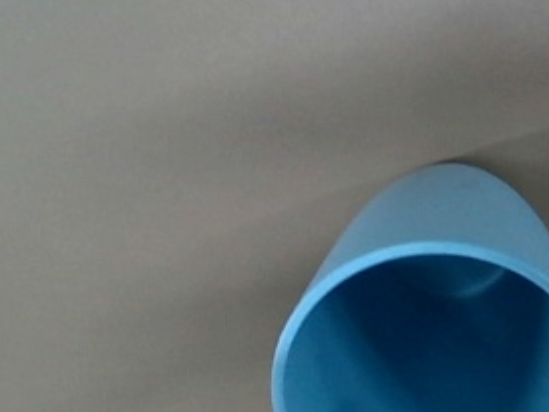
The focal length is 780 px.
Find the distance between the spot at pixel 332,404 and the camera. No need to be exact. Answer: 22 centimeters.
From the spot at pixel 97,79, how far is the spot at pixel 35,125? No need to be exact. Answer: 3 centimeters.
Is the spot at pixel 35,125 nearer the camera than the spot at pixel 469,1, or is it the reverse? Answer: The spot at pixel 469,1.
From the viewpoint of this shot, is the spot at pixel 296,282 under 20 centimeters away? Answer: No.
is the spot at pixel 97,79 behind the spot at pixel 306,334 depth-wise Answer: Yes.
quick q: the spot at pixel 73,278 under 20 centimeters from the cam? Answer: No.
